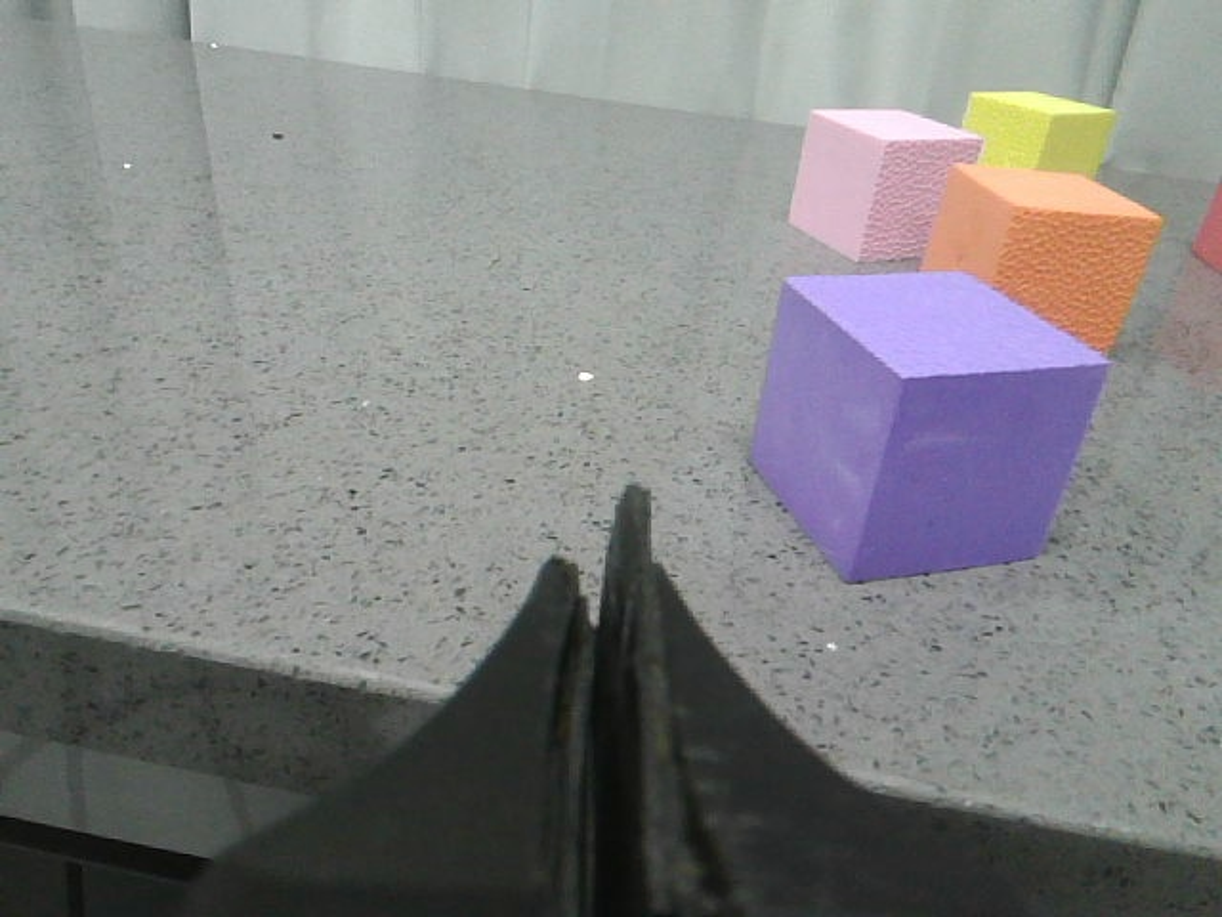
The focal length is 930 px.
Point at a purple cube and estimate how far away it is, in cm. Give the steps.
Position in the image: (923, 421)
Endpoints: (762, 399), (1074, 458)
Size in pixels = sqrt((1074 - 762)**2 + (458 - 399)**2) = 318 px
Actual size ~ 8.1 cm
Depth = focal length * actual size / size in pixels = 930 * 8.1 / 318 = 23.7 cm
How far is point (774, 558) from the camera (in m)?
0.24
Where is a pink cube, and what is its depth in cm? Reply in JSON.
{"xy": [875, 163], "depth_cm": 44.1}
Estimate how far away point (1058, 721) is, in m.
0.20
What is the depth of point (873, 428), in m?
0.22
